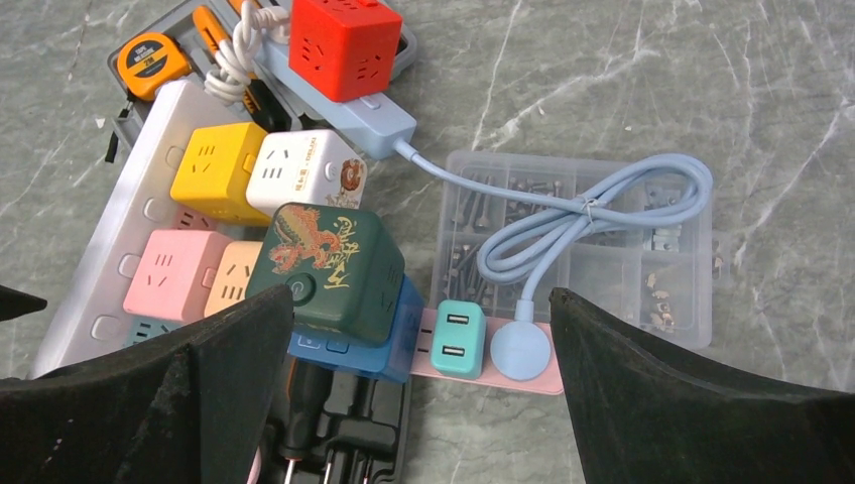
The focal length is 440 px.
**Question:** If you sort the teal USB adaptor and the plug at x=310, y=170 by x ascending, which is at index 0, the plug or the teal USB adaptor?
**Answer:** The plug.

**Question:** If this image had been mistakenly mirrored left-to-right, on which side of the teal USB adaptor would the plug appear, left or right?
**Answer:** Right.

